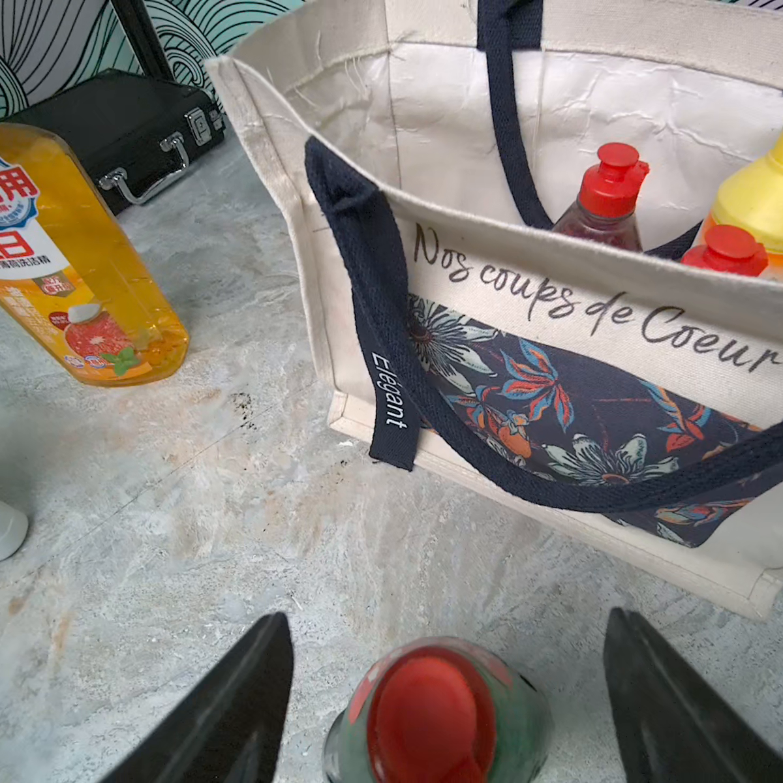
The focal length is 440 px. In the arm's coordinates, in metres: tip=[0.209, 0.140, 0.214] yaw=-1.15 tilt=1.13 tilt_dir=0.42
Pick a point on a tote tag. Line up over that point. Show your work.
Tote tag: pixel (389, 400)
Spot straight below the gripper: (440, 716)
Error right in the image ≈ -0.037 m
Error up in the image ≈ 0.167 m
Image right, in the arm's axes = (cos(yaw), sin(yaw)) = (cos(-1.15), sin(-1.15)) = (0.408, -0.913)
Image up, in the arm's axes = (-sin(yaw), cos(yaw)) = (0.913, 0.408)
Move = error right · image right + error up · image up = -0.037 · (0.408, -0.913) + 0.167 · (0.913, 0.408) = (0.137, 0.102) m
Goal = tip + move = (0.209, 0.140) + (0.137, 0.102) = (0.346, 0.242) m
Length of the move = √(0.137² + 0.102²) = 0.171 m
Lined up already (within 0.02 m)? 0.171 ≥ 0.02, so no
